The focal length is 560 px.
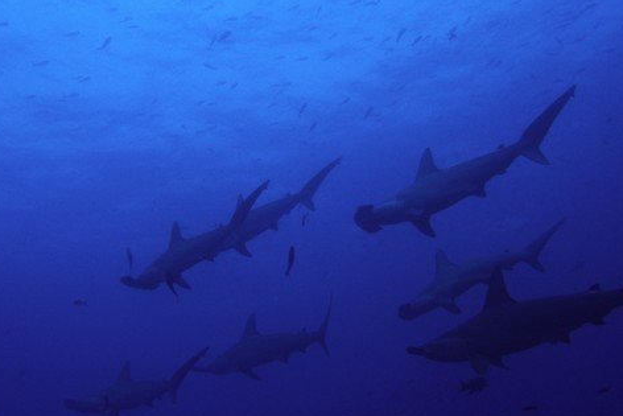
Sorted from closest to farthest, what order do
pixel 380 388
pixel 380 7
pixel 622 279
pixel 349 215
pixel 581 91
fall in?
1. pixel 380 7
2. pixel 581 91
3. pixel 349 215
4. pixel 380 388
5. pixel 622 279

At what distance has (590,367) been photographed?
218ft

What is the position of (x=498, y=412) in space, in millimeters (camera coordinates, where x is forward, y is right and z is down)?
(34108, 11314, 12409)

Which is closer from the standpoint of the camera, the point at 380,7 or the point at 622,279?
the point at 380,7

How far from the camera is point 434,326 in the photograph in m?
57.5

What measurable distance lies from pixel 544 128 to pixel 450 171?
1231 mm

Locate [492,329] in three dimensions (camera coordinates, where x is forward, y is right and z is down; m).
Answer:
(5.75, 1.85, 1.24)

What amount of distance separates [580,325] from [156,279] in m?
5.51

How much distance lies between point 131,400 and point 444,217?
43.4 meters

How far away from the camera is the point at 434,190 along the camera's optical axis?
7.25m

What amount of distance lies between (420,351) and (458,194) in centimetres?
239

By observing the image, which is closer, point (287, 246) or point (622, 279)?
point (287, 246)

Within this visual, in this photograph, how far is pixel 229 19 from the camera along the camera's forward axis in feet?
67.6

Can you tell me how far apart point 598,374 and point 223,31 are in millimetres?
59581

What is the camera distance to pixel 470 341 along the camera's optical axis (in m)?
5.80

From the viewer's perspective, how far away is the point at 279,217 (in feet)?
31.4

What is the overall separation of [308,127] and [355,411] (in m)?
29.7

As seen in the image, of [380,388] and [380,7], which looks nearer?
[380,7]

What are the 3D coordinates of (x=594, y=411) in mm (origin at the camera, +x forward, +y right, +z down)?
(33404, 16794, 12069)

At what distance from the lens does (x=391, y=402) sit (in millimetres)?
45989

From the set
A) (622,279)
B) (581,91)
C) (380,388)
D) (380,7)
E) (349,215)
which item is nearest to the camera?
(380,7)

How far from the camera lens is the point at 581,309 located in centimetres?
560

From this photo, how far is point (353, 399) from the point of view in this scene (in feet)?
199
